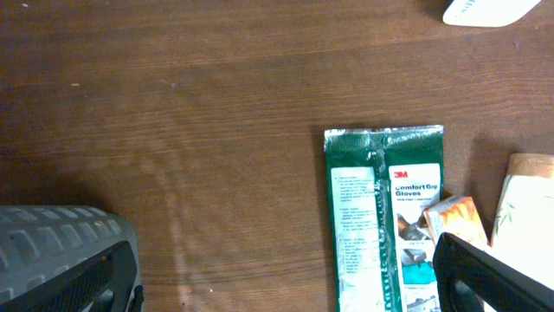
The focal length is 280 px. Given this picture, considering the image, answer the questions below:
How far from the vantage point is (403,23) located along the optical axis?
0.36 m

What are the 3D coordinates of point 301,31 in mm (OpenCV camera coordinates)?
(30, -160, 358)

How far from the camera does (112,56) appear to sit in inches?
14.21

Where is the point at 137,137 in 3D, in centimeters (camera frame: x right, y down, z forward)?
(-17.8, -2.4, 35.2)

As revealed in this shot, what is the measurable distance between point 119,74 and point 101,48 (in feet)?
0.14

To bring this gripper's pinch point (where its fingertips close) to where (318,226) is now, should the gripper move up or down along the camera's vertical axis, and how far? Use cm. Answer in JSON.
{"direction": "down", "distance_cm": 5.1}

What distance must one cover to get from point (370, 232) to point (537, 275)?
17.6cm

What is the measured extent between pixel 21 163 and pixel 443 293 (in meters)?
0.46

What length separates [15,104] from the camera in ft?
1.18

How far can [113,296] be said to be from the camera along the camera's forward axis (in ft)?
0.27

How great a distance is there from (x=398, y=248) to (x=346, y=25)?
280 mm

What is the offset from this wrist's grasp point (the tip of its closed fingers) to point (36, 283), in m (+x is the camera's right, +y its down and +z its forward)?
(-0.163, 0.052, 0.093)

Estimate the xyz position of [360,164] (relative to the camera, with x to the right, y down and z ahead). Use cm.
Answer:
(9.6, 0.9, 32.9)

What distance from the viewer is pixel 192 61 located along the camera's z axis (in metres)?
0.36

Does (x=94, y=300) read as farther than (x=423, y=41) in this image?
No

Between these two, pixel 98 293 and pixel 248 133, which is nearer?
pixel 98 293

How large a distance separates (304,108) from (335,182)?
0.10m

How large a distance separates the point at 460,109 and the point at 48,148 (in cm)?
52.1

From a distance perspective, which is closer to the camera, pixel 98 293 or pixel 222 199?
pixel 98 293

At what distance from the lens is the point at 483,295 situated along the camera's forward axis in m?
0.07

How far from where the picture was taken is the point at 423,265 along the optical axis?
89 millimetres

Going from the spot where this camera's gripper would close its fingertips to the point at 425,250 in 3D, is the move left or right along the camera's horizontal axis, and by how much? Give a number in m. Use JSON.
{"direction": "right", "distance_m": 0.048}

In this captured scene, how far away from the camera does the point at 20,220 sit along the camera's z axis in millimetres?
220

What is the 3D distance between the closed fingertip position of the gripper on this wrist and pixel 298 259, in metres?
0.26

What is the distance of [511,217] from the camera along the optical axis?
0.30 metres
